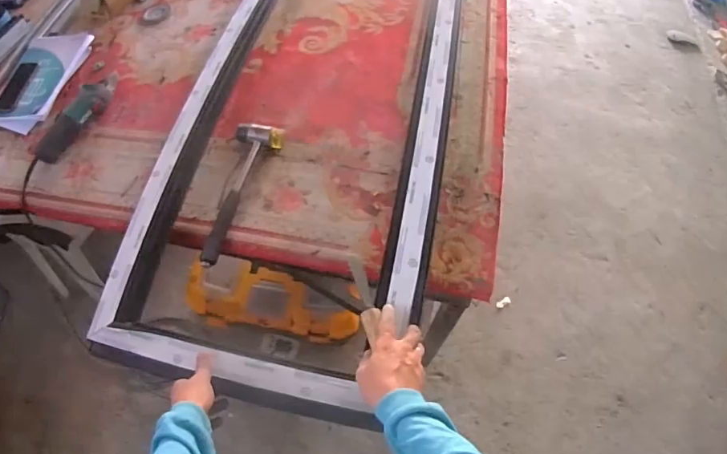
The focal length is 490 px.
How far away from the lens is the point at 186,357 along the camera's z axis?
0.66 meters

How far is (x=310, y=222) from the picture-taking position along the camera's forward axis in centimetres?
83.3

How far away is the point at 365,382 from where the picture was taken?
0.61 metres

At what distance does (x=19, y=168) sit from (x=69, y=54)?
0.34 metres

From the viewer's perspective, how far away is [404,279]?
0.73 meters

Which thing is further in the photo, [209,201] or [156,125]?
[156,125]

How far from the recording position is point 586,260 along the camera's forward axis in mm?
1612

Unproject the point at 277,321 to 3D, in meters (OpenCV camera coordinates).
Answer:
(-0.230, 0.253, 1.293)

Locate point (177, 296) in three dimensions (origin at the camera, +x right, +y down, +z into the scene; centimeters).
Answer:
(-52.8, 19.2, 132.1)

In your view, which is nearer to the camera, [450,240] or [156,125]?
[450,240]

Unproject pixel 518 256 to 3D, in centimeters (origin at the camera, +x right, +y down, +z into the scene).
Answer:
(52.0, 9.3, 159.5)

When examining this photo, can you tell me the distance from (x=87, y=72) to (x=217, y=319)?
30.24 inches

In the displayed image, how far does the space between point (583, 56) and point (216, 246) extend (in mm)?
2072

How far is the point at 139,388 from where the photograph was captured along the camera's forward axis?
1.41 metres

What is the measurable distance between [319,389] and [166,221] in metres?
0.40

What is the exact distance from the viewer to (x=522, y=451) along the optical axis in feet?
4.25

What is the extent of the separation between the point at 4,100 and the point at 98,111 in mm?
332

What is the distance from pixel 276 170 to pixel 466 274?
380 mm

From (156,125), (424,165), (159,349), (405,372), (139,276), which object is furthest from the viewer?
(156,125)

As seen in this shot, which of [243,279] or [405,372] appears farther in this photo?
[243,279]

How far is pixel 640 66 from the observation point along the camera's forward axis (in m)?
2.12

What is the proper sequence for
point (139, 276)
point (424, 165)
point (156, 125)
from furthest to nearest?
point (156, 125) > point (424, 165) > point (139, 276)

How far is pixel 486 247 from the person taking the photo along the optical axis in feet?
2.65
